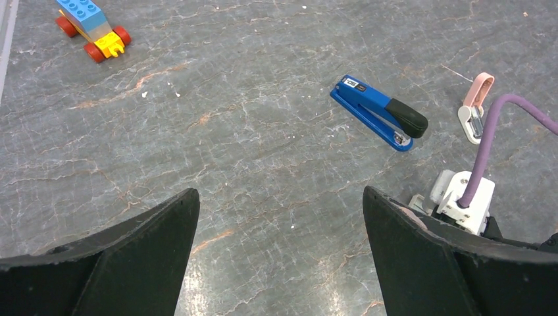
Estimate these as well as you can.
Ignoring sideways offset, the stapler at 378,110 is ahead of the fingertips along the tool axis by 240 millimetres.
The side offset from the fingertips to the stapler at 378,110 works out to 144 millimetres right.
